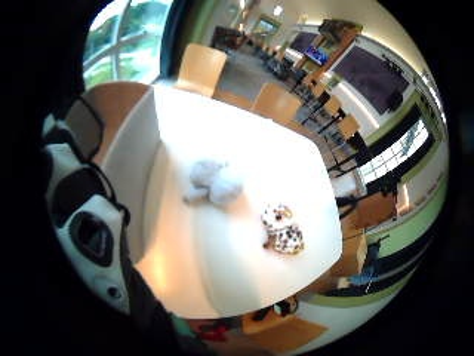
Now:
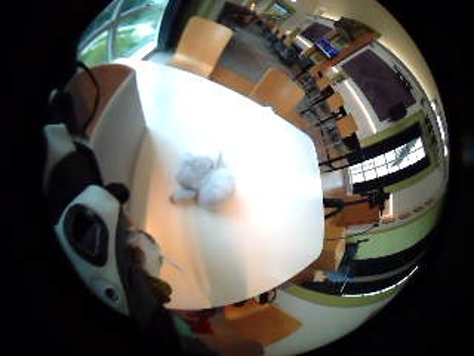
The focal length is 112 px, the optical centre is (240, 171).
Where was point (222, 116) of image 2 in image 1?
[227, 128]
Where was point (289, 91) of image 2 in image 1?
[286, 102]
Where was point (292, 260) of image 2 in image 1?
[310, 262]
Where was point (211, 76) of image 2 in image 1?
[212, 97]
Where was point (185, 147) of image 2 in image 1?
[196, 155]
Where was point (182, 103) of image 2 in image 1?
[191, 119]
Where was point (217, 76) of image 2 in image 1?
[218, 97]
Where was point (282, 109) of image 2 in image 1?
[281, 119]
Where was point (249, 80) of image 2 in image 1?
[248, 100]
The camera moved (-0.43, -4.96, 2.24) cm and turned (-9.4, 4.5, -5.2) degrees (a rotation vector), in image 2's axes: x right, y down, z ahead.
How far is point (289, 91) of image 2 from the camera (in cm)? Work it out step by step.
In image 1: (286, 102)
Lens distortion: too large to triangulate
Estimated depth ≈ 65.7 cm
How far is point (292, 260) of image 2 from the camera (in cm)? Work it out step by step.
In image 1: (310, 262)
Lens distortion: too large to triangulate
Estimated depth ≈ 34.7 cm
